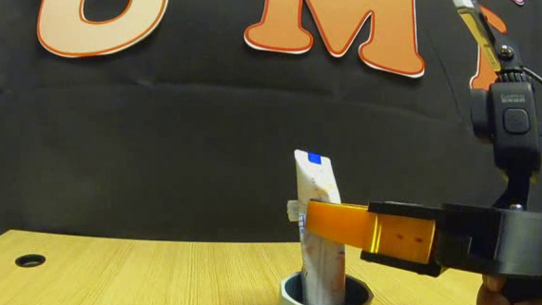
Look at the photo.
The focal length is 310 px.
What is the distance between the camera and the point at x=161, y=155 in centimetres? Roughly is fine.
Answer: About 54 cm.
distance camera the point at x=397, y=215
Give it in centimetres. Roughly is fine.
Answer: That's 18 cm.
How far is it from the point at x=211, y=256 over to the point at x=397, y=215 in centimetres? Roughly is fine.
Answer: Around 43 cm.
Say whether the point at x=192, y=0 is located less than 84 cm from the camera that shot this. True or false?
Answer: True.
